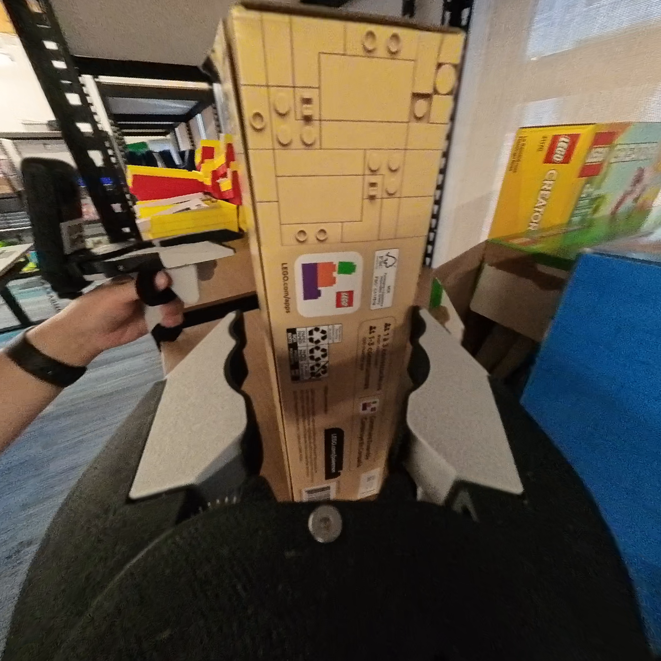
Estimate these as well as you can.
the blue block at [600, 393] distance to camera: 10 centimetres
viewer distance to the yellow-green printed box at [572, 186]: 23 centimetres
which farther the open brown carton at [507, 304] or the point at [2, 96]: the point at [2, 96]
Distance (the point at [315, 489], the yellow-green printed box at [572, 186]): 31 centimetres
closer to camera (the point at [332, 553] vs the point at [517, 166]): the point at [332, 553]
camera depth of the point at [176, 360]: 40 centimetres
